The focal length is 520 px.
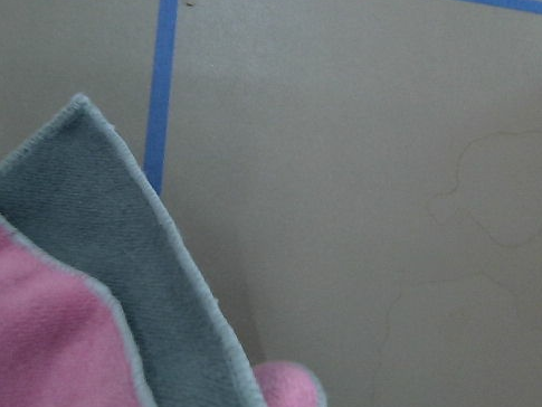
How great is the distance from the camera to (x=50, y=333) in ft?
0.731

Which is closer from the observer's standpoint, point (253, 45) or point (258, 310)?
point (258, 310)

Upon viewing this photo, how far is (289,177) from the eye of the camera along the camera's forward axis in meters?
0.281

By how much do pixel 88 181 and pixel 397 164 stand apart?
0.169 metres

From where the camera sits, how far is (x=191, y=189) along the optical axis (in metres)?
0.267

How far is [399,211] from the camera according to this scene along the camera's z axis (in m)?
0.293

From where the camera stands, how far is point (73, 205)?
0.251 metres

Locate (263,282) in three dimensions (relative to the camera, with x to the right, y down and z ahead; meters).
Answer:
(-0.004, 0.040, 0.267)

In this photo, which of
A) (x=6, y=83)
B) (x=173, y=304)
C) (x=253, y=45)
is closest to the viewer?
(x=173, y=304)

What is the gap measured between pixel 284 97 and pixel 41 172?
13.4 centimetres

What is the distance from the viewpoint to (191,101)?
0.275 m

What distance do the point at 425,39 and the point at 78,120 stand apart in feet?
0.693

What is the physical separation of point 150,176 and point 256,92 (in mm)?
76

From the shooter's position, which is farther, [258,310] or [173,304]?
[258,310]

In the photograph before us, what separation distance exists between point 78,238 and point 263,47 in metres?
0.145

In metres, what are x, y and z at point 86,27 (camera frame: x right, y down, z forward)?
(-0.099, -0.094, 0.269)

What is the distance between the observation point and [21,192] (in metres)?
0.246

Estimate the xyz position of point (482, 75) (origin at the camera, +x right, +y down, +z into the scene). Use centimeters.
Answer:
(13.2, -8.0, 32.5)

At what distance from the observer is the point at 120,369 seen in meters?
0.217

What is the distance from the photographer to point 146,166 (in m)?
0.263

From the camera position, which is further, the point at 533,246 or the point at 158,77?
the point at 533,246

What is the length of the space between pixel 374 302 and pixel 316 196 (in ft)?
0.210

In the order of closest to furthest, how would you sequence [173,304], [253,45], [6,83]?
[173,304]
[6,83]
[253,45]
